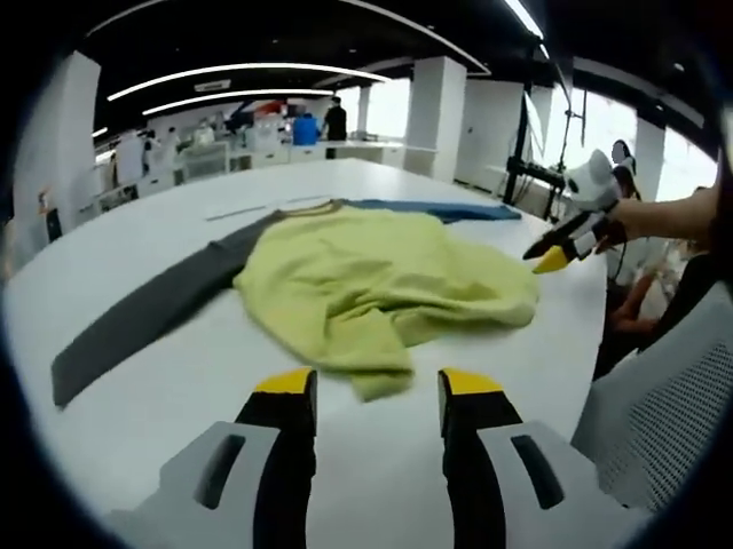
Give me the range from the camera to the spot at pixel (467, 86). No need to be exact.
Approximately 3966 millimeters
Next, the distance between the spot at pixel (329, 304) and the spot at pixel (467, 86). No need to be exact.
Approximately 5893 millimeters
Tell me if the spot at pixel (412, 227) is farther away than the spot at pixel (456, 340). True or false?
True
